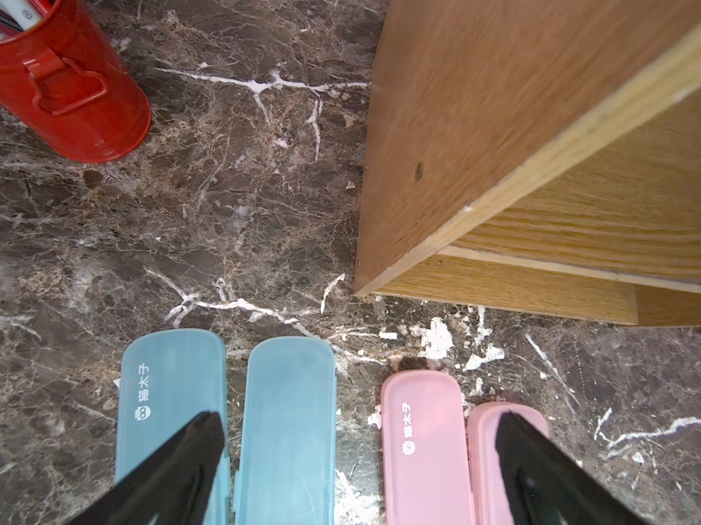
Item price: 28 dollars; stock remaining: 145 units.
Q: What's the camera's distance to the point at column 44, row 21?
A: 7.1 in.
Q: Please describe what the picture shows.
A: The picture shows a dark marble-patterned surface with a wooden shelf-like structure, a red container, and blue and pink rounded cases, with two dark gripper fingers visible at the bottom edge.
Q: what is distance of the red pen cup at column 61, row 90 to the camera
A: 8.2 in.
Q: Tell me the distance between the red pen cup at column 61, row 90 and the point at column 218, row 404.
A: 9.5 in.
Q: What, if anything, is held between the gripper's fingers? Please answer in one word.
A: Nothing
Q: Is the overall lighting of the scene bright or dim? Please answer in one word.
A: Bright
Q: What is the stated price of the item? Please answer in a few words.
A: 28 dollars
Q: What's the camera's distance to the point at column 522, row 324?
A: 12.4 in.
